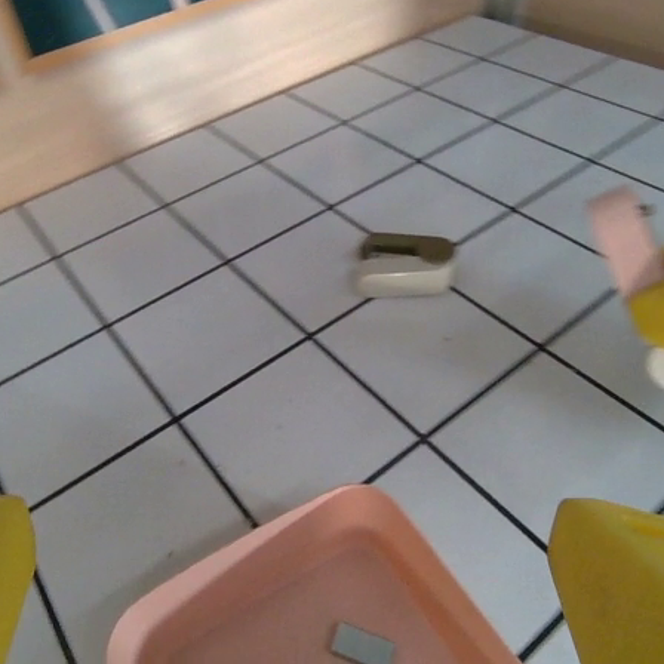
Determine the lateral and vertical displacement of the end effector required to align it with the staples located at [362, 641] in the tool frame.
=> Shift 3.2 centimetres to the right and 16.3 centimetres down.
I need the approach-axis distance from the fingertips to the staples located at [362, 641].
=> 9.1 centimetres from the fingertips.
